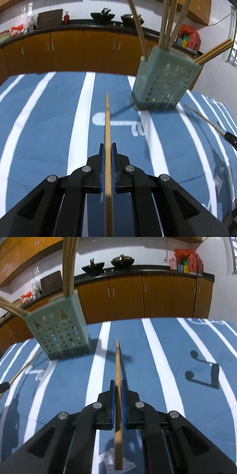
Q: Is the blue striped tabletop at [35, 127] nearer the camera than the green perforated holder at [161, 84], or is it the reverse? Answer in JSON.
A: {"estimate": "blue striped tabletop"}
Q: Let me know the depth of the spot at pixel [77, 91]. Answer in cm. Answer in JSON.
A: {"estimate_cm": 25.3}
Q: How far is the spot at pixel [191, 183] from me, looking through this camera? Answer in cm. Answer in JSON.
A: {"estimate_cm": 15.0}
Q: Say the depth of the spot at pixel [121, 91]. Answer in cm. Answer in JSON.
A: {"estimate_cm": 28.8}
Q: distance from camera to the spot at pixel [60, 73]? Answer in cm. Answer in JSON.
A: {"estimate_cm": 29.8}
Q: Please determine how far apart the blue striped tabletop at [35, 127] and the green perforated holder at [161, 84] are. Answer in cm. Answer in JSON.
A: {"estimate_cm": 25.6}
